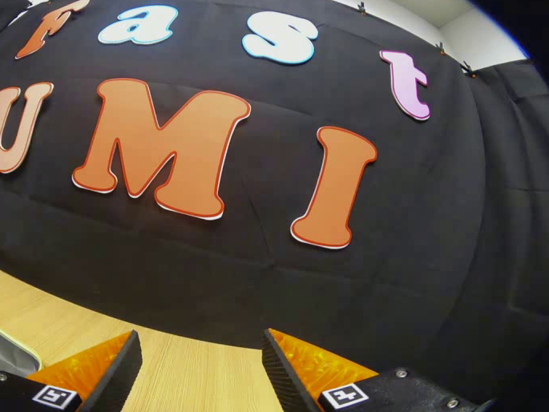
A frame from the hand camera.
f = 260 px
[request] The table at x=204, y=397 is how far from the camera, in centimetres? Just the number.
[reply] 36.2
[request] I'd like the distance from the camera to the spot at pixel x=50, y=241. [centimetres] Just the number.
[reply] 43.0
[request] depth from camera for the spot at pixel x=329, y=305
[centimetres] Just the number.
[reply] 58.7
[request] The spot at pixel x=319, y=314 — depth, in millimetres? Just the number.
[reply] 588
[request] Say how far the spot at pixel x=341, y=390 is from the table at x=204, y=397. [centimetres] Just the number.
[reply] 47.7
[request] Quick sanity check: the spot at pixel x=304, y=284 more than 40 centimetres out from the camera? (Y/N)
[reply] Y
